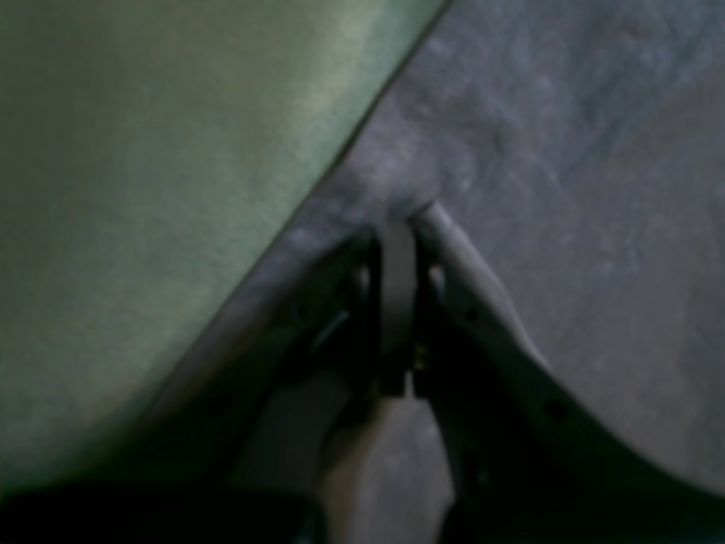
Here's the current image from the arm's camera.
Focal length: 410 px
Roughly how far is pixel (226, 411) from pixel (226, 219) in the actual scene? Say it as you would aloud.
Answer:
seven centimetres
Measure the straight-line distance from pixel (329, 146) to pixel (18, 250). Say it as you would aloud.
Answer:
eight centimetres
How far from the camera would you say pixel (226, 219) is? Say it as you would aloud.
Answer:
eleven centimetres
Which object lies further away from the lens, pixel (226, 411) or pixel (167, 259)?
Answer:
pixel (167, 259)
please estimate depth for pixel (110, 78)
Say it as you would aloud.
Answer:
eleven centimetres
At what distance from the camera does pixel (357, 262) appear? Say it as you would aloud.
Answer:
ten centimetres
